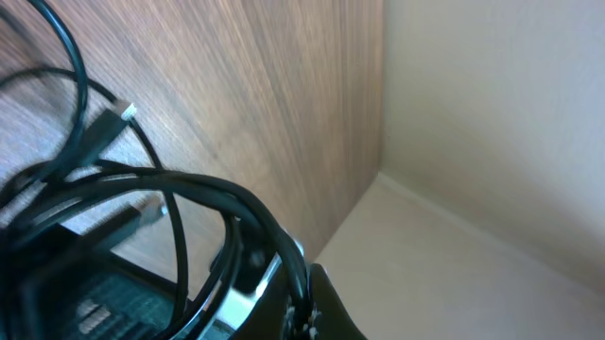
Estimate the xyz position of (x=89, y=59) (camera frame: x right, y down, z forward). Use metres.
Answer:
(-0.136, -0.071, 0.193)

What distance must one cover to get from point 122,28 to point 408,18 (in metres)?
0.395

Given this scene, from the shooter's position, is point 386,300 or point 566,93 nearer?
point 566,93

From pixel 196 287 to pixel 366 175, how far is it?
1.666ft

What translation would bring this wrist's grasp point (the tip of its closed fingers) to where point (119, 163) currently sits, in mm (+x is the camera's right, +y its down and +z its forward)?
(-137, -39, 134)

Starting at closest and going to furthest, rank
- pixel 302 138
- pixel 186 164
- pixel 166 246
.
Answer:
1. pixel 186 164
2. pixel 166 246
3. pixel 302 138

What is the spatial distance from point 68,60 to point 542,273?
0.931 m

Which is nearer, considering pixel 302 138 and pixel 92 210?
pixel 92 210

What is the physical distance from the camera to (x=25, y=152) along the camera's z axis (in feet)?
0.624

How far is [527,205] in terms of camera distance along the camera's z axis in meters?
0.609

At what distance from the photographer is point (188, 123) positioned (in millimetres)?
278

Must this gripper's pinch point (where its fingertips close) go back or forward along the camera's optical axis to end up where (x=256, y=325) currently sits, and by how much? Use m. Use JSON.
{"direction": "back", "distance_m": 0.037}

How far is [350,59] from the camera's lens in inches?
17.60

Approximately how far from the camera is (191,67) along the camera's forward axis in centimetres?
25.2

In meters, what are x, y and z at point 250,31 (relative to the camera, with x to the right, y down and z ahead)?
(-0.048, -0.129, 0.283)

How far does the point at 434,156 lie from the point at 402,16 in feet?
1.073

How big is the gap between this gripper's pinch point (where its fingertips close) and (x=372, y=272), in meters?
0.737

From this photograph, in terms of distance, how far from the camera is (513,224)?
68.5cm

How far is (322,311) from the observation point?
0.209ft

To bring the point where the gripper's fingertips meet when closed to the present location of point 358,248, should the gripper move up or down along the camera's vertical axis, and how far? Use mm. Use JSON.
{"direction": "down", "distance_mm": 172}

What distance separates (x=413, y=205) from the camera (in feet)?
2.750

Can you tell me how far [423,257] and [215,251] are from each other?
564mm

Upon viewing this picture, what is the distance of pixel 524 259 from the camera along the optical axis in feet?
2.393

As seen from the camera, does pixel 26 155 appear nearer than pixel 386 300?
Yes

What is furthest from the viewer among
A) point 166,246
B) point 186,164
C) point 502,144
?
point 502,144

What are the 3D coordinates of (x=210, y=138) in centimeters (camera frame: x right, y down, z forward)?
(-9.3, -3.3, 30.8)

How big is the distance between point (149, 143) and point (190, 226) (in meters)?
0.126
